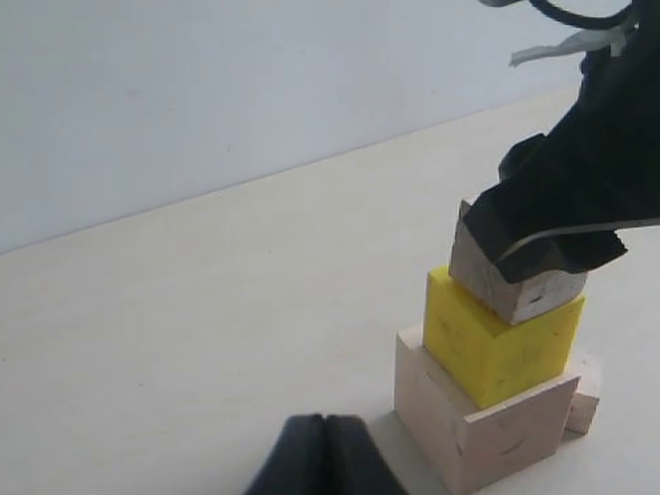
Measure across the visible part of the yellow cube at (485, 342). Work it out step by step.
Physical span ≈ 8.2 cm
Endpoints: (423, 328), (566, 360)
Span in the image = √((566 - 423)² + (360 - 328)²) = 147 px
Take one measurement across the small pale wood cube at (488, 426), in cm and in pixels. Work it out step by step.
Physical span ≈ 10.8 cm
Endpoints: (395, 397), (556, 448)
Span in the image = √((556 - 395)² + (448 - 397)²) = 169 px
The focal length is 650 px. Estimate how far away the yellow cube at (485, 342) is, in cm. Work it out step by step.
Distance from the camera = focal length · physical span / span in the image = 650 · 8.2 / 147 = 36.3 cm
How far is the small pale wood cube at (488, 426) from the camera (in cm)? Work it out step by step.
Distance from the camera = focal length · physical span / span in the image = 650 · 10.8 / 169 = 41.5 cm
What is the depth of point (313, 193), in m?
0.68
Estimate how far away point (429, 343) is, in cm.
39.9
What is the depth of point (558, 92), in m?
0.82
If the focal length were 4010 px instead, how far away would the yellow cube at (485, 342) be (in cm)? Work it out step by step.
Distance from the camera = focal length · physical span / span in the image = 4010 · 8.2 / 147 = 223.7 cm
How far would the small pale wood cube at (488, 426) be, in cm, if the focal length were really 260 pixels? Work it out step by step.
Distance from the camera = focal length · physical span / span in the image = 260 · 10.8 / 169 = 16.6 cm
